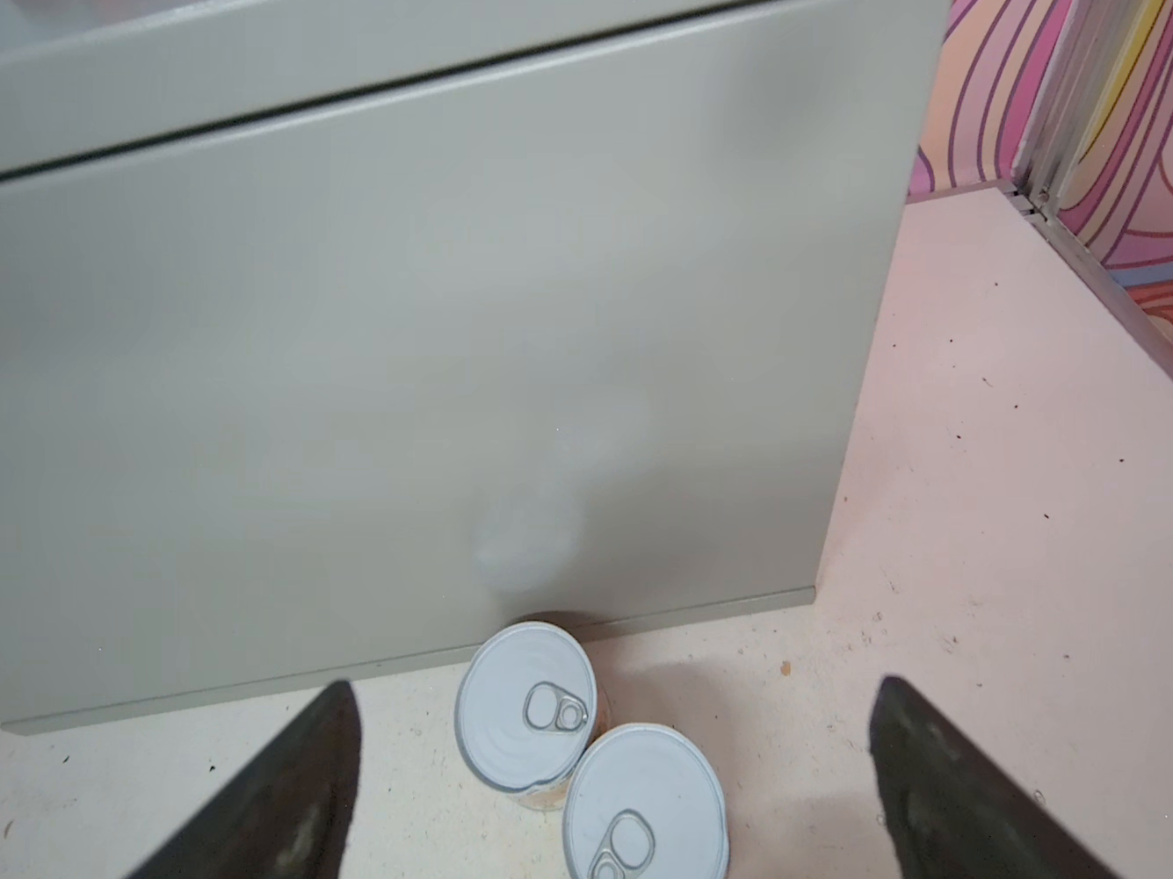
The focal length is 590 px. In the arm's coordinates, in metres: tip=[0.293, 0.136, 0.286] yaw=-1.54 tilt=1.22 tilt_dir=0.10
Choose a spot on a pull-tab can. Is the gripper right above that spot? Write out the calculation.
Pull-tab can: pixel (531, 711)
Spot straight below the gripper: (692, 862)
Gap right in the image ≈ -0.076 m
Gap up in the image ≈ 0.059 m
Image right, in the arm's axes = (cos(yaw), sin(yaw)) = (cos(-1.54), sin(-1.54)) = (0.031, -1.000)
Image up, in the arm's axes = (-sin(yaw), cos(yaw)) = (1.000, 0.031)
Move = gap right * image right + gap up * image up = -0.076 * (0.031, -1.000) + 0.059 * (1.000, 0.031) = (0.057, 0.078) m
Target = tip + move = (0.293, 0.136) + (0.057, 0.078) = (0.350, 0.214) m
Length of the move = sqrt(0.057^2 + 0.078^2) = 0.097 m
Lined up (within 0.02 m)? 0.097 >= 0.02, so no
